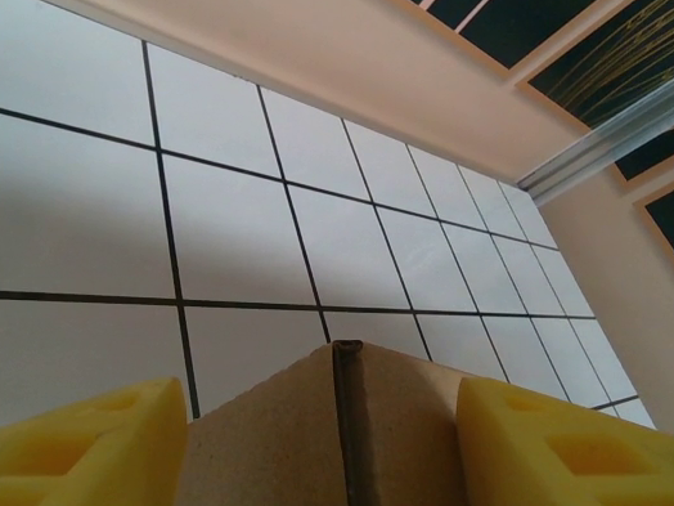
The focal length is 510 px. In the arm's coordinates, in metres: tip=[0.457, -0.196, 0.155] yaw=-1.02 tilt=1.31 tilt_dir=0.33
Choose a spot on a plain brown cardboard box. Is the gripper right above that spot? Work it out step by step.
Plain brown cardboard box: pixel (345, 439)
Spot straight below the gripper: (317, 403)
Offset right in the picture ≈ 0.002 m
Offset up in the picture ≈ -0.008 m
Picture right, in the arm's axes = (cos(yaw), sin(yaw)) = (cos(-1.02), sin(-1.02)) = (0.523, -0.852)
Picture up, in the arm's axes = (-sin(yaw), cos(yaw)) = (0.852, 0.523)
Move = offset right · picture right + offset up · picture up = 0.002 · (0.523, -0.852) + (-0.008) · (0.852, 0.523) = (-0.006, -0.006) m
New position = tip + move = (0.457, -0.196) + (-0.006, -0.006) = (0.451, -0.202) m
Length of the move = √((-0.006)² + (-0.006)²) = 0.008 m
Lined up (within 0.02 m)? 0.008 < 0.02, so yes
